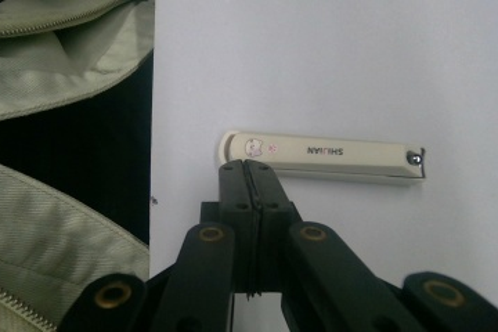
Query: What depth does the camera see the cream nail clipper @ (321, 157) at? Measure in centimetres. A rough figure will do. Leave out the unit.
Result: 11
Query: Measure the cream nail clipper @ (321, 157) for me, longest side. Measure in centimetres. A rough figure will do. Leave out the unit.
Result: 7
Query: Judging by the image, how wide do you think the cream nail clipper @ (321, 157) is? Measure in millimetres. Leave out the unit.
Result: 15
